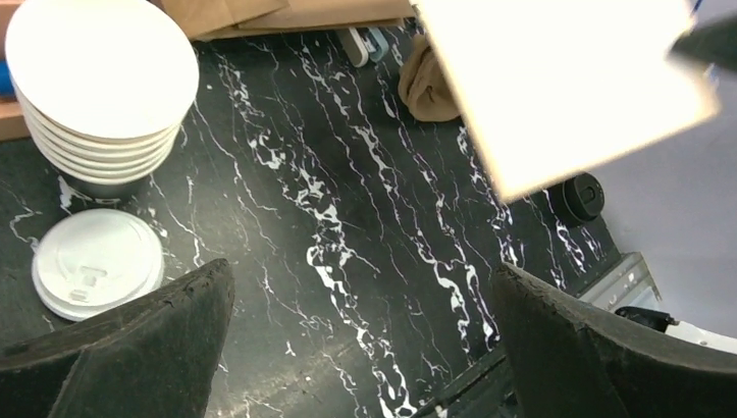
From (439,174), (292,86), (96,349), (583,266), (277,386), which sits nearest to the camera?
(96,349)

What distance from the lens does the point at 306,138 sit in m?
0.506

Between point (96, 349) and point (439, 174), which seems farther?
point (439, 174)

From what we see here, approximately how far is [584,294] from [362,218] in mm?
409

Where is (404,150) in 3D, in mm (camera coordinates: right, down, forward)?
(47, -76, 575)

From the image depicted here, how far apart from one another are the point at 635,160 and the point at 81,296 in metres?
0.793

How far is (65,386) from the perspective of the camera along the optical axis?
0.065 metres

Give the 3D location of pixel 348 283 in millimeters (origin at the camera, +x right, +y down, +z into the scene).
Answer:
(-22, 83, 486)

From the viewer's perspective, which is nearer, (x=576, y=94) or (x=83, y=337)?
(x=83, y=337)

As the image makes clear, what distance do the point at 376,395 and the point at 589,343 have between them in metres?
0.425

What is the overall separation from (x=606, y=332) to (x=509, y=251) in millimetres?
569

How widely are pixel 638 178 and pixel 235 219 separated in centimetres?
66.6

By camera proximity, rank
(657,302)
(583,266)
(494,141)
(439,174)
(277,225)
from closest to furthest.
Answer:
(494,141) → (277,225) → (439,174) → (583,266) → (657,302)

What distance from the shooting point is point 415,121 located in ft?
1.960

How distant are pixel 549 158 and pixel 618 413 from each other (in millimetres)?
230

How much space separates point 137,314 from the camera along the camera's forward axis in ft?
0.298

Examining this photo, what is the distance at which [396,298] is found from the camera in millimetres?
512

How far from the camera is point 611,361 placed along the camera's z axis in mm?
75

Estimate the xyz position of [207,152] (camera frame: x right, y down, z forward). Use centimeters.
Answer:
(-16.2, -5.7, 44.3)

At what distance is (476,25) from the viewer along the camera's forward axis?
28.2cm

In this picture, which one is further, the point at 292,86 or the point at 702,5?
the point at 702,5

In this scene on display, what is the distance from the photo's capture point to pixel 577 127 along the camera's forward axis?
0.929 feet

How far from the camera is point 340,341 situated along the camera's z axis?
0.464 metres
